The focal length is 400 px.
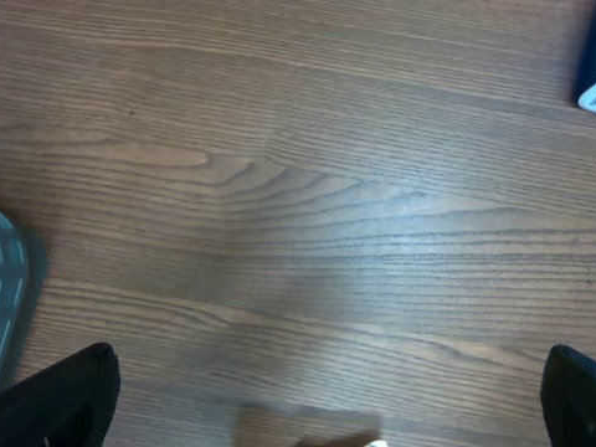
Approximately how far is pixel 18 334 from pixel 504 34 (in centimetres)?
49.0

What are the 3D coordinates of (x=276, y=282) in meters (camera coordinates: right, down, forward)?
(-0.017, 0.049, 0.340)

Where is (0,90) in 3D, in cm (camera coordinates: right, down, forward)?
(-25.0, -11.3, 35.6)

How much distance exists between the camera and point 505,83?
0.34 meters

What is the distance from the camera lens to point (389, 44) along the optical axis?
350mm

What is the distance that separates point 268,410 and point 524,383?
218 mm

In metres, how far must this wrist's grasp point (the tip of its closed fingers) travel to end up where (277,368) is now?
0.26

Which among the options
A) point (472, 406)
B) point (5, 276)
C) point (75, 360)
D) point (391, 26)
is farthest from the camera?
point (391, 26)

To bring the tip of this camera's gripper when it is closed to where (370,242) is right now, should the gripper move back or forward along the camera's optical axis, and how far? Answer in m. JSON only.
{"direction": "forward", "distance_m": 0.245}

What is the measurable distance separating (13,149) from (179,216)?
15.1cm

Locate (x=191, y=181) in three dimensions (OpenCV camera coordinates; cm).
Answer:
(-8.9, -3.5, 34.7)

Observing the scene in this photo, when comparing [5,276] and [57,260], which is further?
[57,260]

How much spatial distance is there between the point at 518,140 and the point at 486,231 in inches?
3.39

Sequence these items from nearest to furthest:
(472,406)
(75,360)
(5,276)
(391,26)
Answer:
(75,360)
(5,276)
(472,406)
(391,26)

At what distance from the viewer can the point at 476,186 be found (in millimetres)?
340

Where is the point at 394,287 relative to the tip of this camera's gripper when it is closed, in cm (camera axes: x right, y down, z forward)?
(7.6, 2.0, 24.2)

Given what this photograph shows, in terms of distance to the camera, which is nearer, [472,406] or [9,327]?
[9,327]

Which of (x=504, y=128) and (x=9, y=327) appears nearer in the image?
(x=9, y=327)

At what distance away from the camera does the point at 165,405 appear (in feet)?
1.10

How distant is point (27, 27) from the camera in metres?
0.36

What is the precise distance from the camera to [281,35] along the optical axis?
0.35 metres

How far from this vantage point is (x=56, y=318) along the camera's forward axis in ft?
1.13

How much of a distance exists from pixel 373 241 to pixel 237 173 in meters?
0.13

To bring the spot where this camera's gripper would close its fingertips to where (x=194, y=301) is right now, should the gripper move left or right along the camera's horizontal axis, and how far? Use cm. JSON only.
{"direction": "left", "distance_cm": 9.1}

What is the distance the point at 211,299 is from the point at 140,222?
0.287 ft

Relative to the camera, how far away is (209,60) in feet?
1.16

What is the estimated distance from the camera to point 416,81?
347mm
